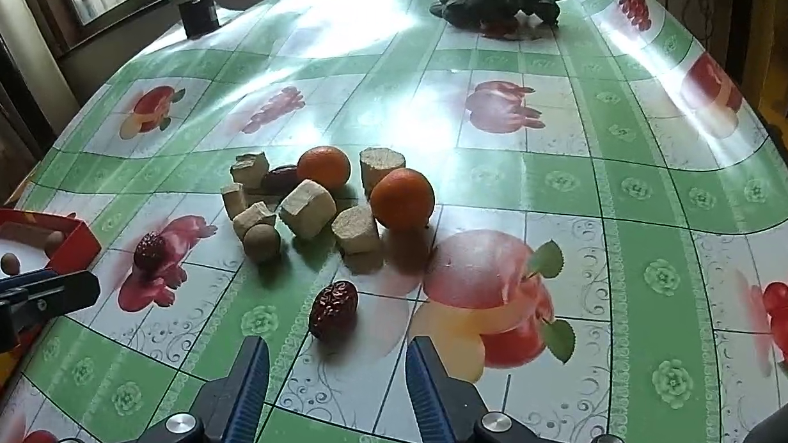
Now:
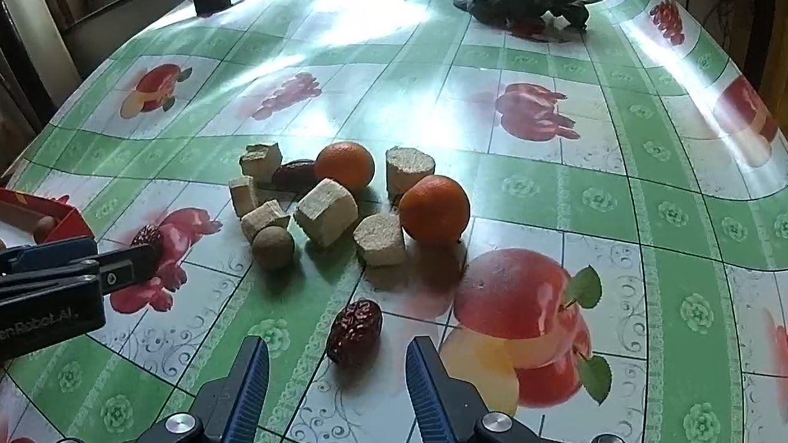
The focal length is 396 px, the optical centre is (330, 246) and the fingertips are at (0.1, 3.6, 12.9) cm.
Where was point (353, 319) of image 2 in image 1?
[330, 297]
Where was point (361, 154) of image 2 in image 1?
[336, 156]
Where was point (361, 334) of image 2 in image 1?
[338, 309]
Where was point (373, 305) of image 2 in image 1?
[348, 285]
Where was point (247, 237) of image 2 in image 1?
[239, 236]
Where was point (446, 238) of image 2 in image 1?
[413, 224]
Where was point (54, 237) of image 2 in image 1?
[64, 248]
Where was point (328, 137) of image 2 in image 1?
[311, 144]
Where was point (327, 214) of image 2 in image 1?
[306, 210]
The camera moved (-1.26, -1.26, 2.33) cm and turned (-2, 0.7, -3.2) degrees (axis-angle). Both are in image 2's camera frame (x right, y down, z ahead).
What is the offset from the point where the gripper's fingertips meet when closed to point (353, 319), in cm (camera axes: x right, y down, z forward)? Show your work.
Same point in image 1: (330, 297)
Lens distortion: small
With the camera's turn undone = (330, 297) rotated by (2, -0.7, 3.2) degrees = (323, 283)
Parallax in y = 283 - 319 = -36 px
Pixels from centre = 283 - 246 = 37 px
Depth = (focal length × move down - pixels from centre × move ahead) / parallax = (396 × (-1.26) - 37 × 2.33) / (-36) = (-498.96 - 86.21) / (-36) = -585.17 / (-36) = 16.3 cm
Right of the camera = (x - centre x) × depth / focal length = (353 - 330) × 16.3 / 396 = 0.9 cm
Down from the camera = (y - centre y) × depth / focal length = (319 - 246) × 16.3 / 396 = 3.0 cm
From the fingertips = (right, down, depth) - fingertips = (0.9, 3.0, 16.3) - (0.1, 3.6, 12.9) = (0.8, -0.6, 3.4) cm
Between the fingers? no
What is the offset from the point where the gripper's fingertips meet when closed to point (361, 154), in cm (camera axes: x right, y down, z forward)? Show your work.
Same point in image 1: (336, 156)
Lens distortion: small
With the camera's turn undone = (336, 156) rotated by (2, -0.7, 3.2) degrees = (337, 142)
Parallax in x = 337 - 361 = -24 px
Pixels from centre = 337 - 330 = 7 px
Depth = (focal length × move right - pixels from centre × move ahead) / parallax = (396 × (-1.26) - 7 × 2.33) / (-24) = (-498.96 - 16.31) / (-24) = -515.27 / (-24) = 21.5 cm
Right of the camera = (x - centre x) × depth / focal length = (361 - 330) × 21.5 / 396 = 1.7 cm
Down from the camera = (y - centre y) × depth / focal length = (154 - 246) × 21.5 / 396 = -5.0 cm
From the fingertips = (right, down, depth) - fingertips = (1.7, -5.0, 21.5) - (0.1, 3.6, 12.9) = (1.6, -8.6, 8.6) cm
Between the fingers? no
